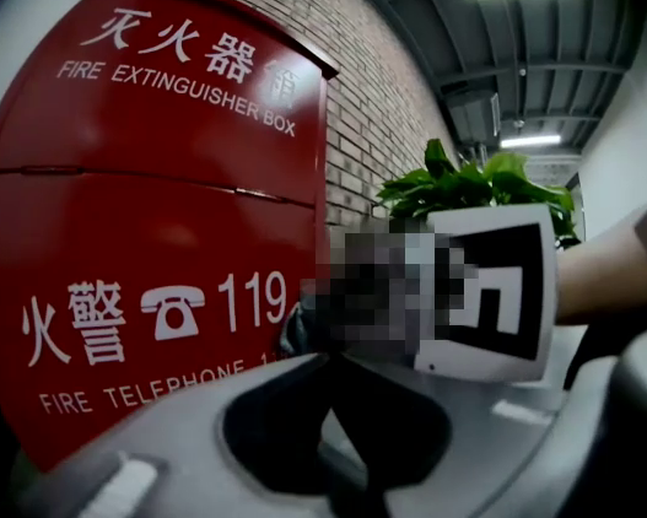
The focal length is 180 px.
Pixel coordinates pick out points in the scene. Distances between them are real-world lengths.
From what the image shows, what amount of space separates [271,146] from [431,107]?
2.57 metres

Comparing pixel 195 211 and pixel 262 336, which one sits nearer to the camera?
pixel 195 211

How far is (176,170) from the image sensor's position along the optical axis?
0.359 ft

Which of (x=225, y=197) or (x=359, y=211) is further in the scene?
(x=359, y=211)

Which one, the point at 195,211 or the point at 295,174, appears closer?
the point at 195,211

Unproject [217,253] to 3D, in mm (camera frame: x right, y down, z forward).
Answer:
(-85, -5, 137)

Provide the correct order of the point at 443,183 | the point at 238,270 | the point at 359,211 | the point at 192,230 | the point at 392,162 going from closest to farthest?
the point at 192,230
the point at 238,270
the point at 443,183
the point at 359,211
the point at 392,162

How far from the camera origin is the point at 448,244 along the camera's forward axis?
0.272ft

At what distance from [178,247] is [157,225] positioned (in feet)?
0.07

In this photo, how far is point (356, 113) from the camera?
23.32 inches

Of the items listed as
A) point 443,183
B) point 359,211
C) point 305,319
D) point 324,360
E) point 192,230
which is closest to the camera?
point 324,360

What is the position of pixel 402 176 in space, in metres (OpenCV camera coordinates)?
(0.408, -0.434, 0.880)

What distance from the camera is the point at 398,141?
2.825 ft

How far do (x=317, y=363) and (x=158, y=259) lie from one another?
0.13m

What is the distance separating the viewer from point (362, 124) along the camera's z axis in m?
0.62

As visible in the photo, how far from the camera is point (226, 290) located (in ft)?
0.47

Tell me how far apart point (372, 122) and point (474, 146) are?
3.83m

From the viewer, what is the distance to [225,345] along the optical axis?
141 millimetres

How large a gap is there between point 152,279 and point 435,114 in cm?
286.1

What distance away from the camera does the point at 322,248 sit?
0.22m

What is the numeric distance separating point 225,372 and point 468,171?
0.55 meters

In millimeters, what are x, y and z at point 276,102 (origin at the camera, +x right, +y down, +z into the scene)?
(-50, -169, 162)

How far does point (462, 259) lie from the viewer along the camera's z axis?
0.07 m
